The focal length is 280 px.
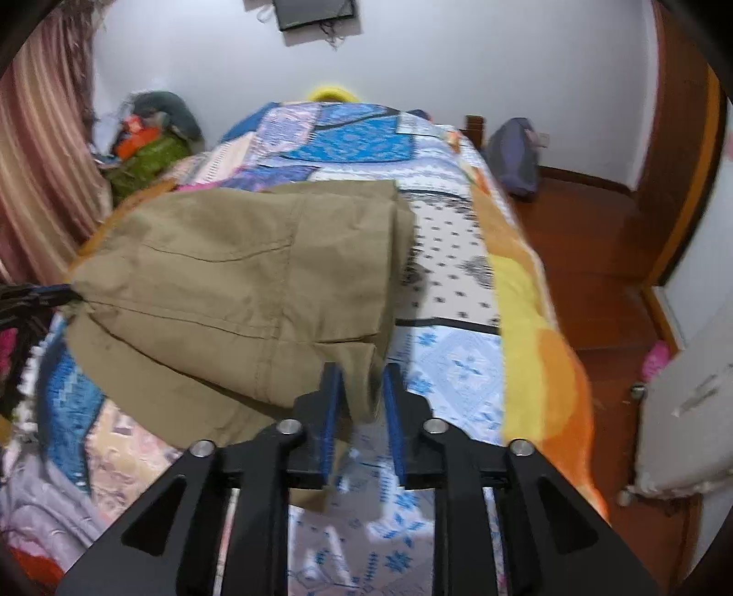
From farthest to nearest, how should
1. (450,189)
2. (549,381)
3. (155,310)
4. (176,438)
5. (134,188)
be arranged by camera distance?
(134,188) > (450,189) > (549,381) > (155,310) > (176,438)

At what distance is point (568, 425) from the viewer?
0.161 metres

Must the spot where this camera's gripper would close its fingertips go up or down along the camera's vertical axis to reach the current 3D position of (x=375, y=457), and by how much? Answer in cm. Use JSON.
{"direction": "down", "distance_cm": 5.0}

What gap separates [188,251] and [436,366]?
7.92 inches

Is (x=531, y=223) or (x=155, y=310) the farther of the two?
(x=531, y=223)

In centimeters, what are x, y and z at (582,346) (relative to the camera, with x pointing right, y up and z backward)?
(74.0, -13.8, -70.8)

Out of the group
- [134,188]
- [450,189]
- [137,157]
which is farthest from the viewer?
[134,188]

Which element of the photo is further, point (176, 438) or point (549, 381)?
point (549, 381)

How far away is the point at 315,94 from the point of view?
1.223 meters

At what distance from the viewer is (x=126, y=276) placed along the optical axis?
0.166m

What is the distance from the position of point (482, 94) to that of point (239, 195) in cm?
157.2

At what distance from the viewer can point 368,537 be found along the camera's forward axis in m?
0.107

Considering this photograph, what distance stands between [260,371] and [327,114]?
30.07 inches

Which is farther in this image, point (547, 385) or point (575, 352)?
point (575, 352)

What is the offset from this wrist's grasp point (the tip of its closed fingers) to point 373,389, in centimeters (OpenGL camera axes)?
(0.6, -0.3, 0.0)

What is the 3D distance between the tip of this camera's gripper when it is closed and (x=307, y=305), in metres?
0.052

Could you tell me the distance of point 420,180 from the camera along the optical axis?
352 mm

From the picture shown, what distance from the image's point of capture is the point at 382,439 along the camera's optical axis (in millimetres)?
151

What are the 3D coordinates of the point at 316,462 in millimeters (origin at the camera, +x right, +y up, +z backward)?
(-11, -41, -64)

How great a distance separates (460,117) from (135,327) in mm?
1684

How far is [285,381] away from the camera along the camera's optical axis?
0.449ft

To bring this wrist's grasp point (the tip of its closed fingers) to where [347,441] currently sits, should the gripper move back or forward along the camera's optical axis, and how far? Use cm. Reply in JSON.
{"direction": "forward", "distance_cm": 2.0}

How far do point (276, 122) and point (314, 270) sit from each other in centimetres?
72.8

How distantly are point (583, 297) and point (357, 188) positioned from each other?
3.284 ft

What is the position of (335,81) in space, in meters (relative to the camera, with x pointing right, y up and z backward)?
(-0.121, 1.197, -1.170)

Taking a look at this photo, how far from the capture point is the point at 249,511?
0.147 ft

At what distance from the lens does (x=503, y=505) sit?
5.2 centimetres
